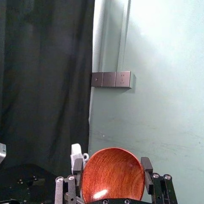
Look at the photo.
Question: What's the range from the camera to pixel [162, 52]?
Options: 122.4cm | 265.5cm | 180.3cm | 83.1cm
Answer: 83.1cm

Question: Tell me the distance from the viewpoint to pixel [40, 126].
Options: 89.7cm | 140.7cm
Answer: 89.7cm

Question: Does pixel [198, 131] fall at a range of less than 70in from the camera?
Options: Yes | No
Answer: Yes

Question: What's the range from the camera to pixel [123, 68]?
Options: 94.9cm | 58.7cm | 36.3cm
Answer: 94.9cm

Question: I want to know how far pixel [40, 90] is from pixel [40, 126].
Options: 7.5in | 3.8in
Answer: 7.5in

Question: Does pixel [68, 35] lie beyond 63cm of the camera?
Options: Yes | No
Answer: Yes

